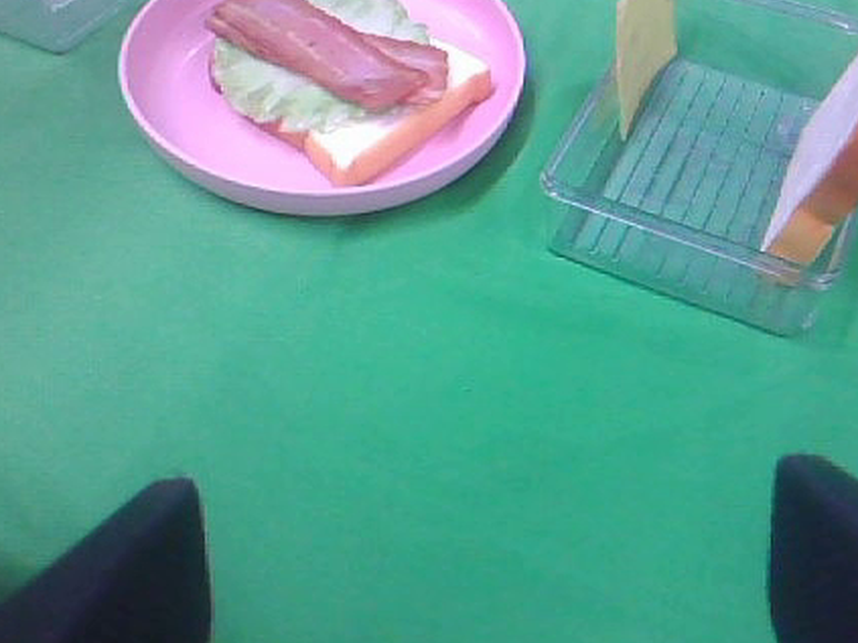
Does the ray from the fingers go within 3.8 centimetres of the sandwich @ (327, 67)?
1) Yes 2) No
2) No
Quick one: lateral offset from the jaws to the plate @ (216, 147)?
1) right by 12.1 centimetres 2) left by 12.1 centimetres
2) left by 12.1 centimetres
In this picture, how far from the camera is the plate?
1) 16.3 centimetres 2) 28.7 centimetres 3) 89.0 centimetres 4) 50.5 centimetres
4) 50.5 centimetres
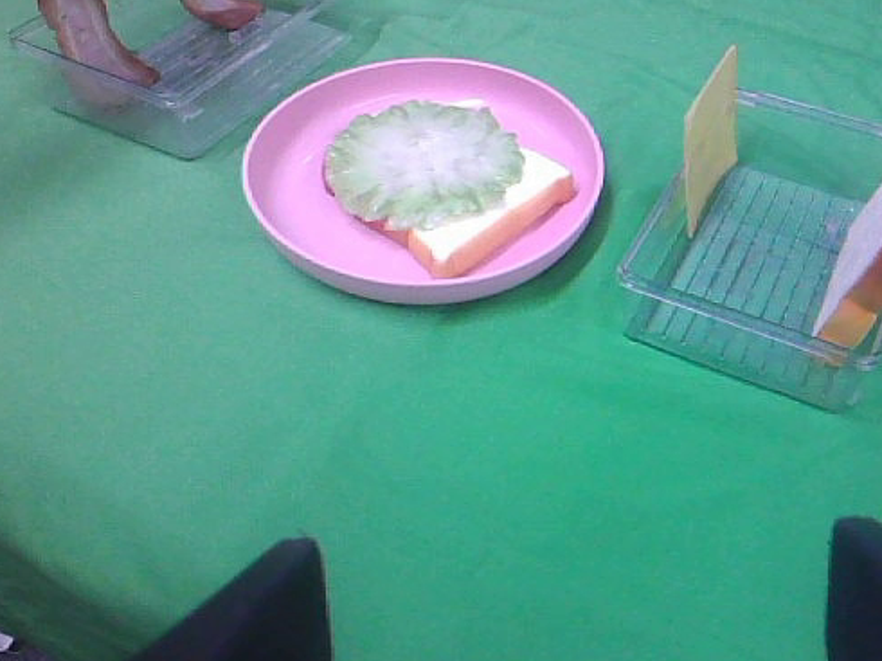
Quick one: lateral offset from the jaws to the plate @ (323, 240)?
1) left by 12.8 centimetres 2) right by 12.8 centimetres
1) left by 12.8 centimetres
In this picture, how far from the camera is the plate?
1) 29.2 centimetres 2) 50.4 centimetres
2) 50.4 centimetres
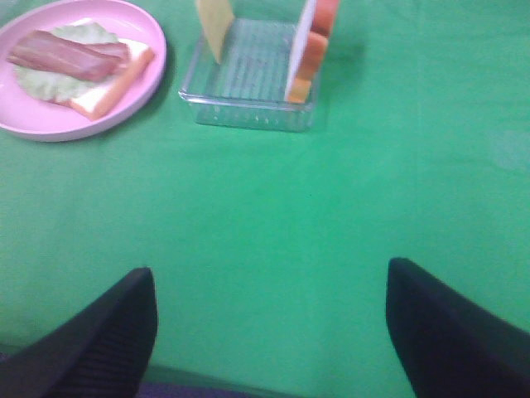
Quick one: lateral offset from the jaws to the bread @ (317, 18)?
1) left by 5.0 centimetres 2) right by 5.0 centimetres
2) right by 5.0 centimetres
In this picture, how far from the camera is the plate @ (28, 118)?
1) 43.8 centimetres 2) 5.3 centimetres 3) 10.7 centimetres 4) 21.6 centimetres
1) 43.8 centimetres
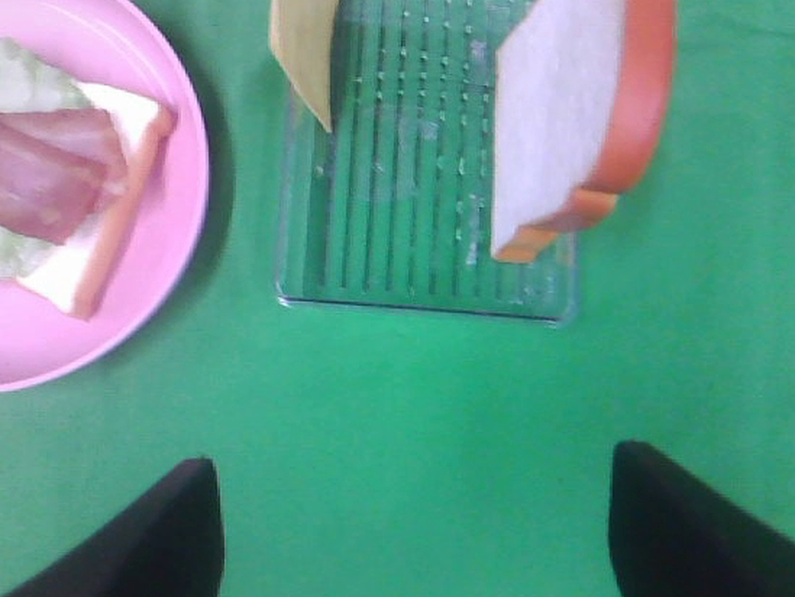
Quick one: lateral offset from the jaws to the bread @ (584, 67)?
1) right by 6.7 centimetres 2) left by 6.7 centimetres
1) right by 6.7 centimetres
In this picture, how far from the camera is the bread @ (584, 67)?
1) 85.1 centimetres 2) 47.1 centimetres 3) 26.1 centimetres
3) 26.1 centimetres
